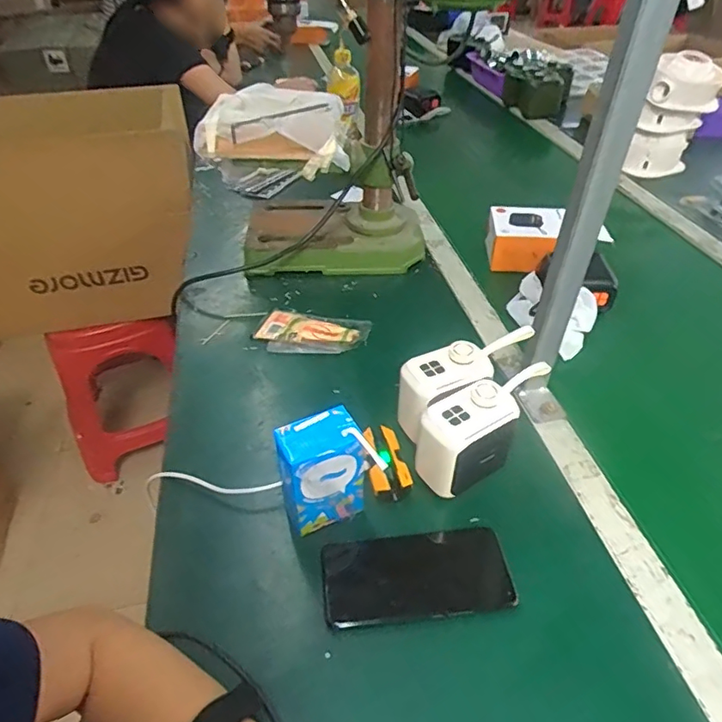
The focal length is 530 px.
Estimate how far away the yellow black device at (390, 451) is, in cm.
53.0
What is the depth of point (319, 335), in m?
0.697
